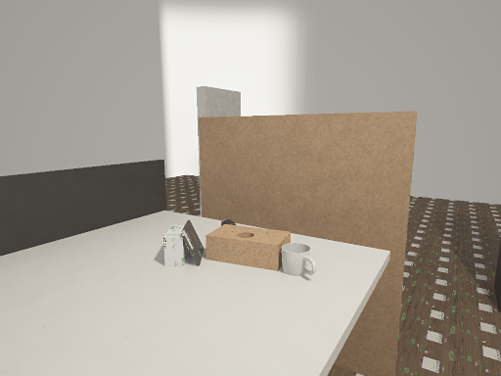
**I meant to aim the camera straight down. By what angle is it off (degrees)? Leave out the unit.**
80

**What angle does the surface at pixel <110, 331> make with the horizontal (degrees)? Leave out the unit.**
0

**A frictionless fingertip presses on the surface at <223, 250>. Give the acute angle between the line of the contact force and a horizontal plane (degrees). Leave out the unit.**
0

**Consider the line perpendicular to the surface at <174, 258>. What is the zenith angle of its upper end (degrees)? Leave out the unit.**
90

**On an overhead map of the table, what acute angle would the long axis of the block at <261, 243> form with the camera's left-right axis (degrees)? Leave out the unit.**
22

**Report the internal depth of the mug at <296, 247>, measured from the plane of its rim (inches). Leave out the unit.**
2.0

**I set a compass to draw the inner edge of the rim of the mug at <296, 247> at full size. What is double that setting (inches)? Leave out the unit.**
2.7

